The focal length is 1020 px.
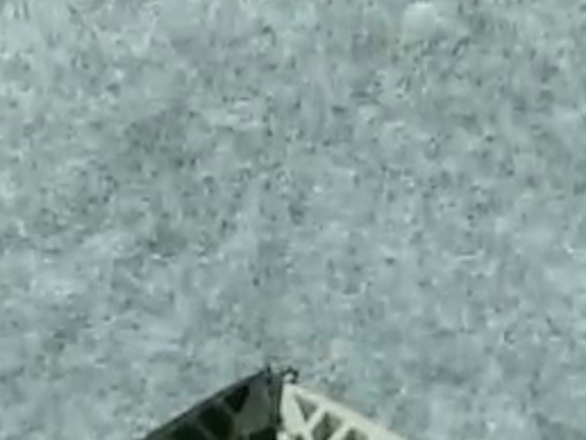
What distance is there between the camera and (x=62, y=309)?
139mm

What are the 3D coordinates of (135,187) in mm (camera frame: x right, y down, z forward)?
(-21, -4, 140)

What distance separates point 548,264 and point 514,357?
0.043ft

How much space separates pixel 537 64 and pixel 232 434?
6.3 centimetres

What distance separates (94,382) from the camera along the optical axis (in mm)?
137

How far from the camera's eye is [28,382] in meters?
0.138

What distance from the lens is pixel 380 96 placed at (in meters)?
0.137

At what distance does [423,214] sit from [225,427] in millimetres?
39

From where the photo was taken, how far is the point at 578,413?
5.11 inches

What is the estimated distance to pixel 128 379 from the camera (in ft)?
0.449

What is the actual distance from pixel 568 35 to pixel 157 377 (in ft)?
0.233

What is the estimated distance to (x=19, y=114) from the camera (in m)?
0.143

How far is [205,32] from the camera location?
5.54 inches

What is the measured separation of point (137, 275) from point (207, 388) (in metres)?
0.018

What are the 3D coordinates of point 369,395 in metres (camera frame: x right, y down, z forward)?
(0.010, 0.023, 0.133)

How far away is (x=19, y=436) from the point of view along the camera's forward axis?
0.450 feet

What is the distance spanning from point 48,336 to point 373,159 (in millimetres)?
49

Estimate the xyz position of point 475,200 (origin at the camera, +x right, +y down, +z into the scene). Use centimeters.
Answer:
(2.4, -0.3, 13.5)
